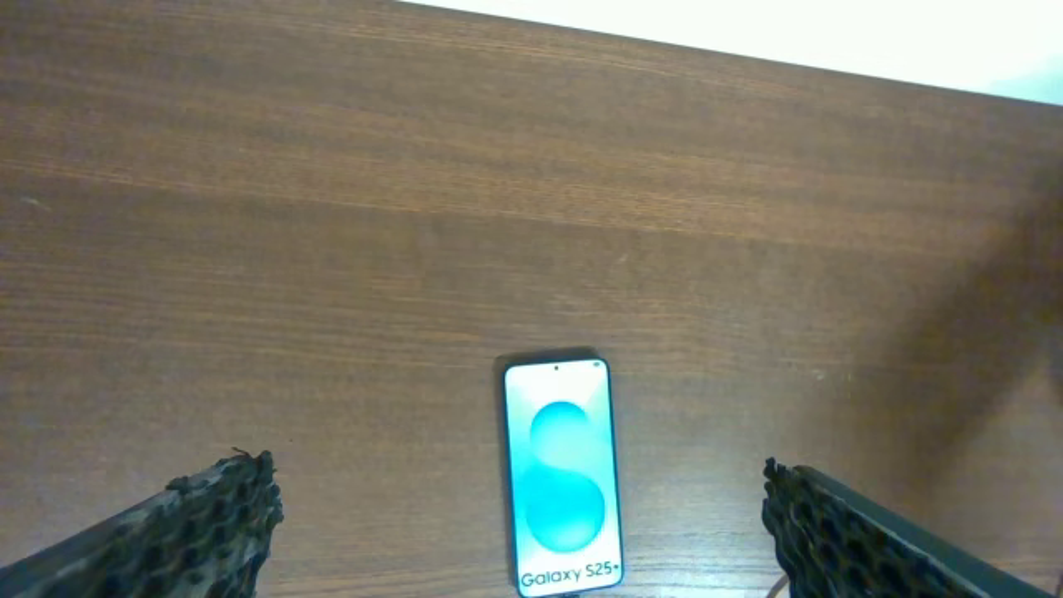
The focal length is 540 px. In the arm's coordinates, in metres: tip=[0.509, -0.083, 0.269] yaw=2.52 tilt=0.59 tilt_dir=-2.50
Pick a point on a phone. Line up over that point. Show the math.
Phone: at (555, 391)
Going straight down, the gripper lands at: (451, 390)
Error right in the image ≈ 0.069 m
Error up in the image ≈ -0.001 m
Image right, in the arm's axes = (cos(yaw), sin(yaw)) = (cos(2.52), sin(2.52)) = (-0.813, 0.582)
Image up, in the arm's axes = (-sin(yaw), cos(yaw)) = (-0.582, -0.813)
Move = error right * image right + error up * image up = 0.069 * (-0.813, 0.582) + (-0.001) * (-0.582, -0.813) = (-0.056, 0.041) m
Target = tip + move = (0.509, -0.083) + (-0.056, 0.041) = (0.453, -0.042) m
Length of the move = sqrt((-0.056)^2 + 0.041^2) = 0.069 m
Already lined up (within 0.02 m)? 0.069 >= 0.02, so no
